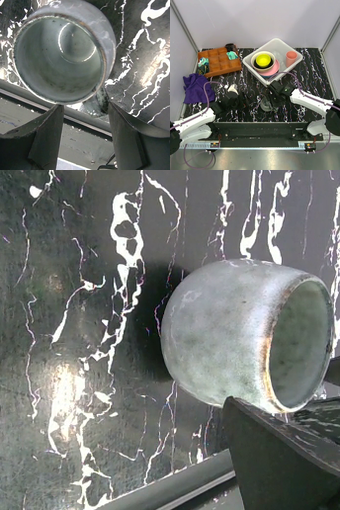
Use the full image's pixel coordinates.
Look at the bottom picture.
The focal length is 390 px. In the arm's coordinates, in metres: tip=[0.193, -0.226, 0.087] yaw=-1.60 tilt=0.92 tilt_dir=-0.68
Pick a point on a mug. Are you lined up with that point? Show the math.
Mug: at (245, 344)
Spot straight below the gripper: (23, 371)
Offset right in the picture ≈ 0.087 m
Offset up in the picture ≈ 0.018 m
Picture right, in the arm's axes = (cos(yaw), sin(yaw)) = (cos(-1.60), sin(-1.60)) = (-0.029, -1.000)
Picture up, in the arm's axes = (-sin(yaw), cos(yaw)) = (1.000, -0.029)
Move = offset right * picture right + offset up * picture up = 0.087 * (-0.029, -1.000) + 0.018 * (1.000, -0.029) = (0.015, -0.088) m
Target = tip + move = (0.193, -0.226) + (0.015, -0.088) = (0.208, -0.314) m
Length of the move = sqrt(0.015^2 + (-0.088)^2) = 0.089 m
Lined up (within 0.02 m)? 0.089 >= 0.02, so no
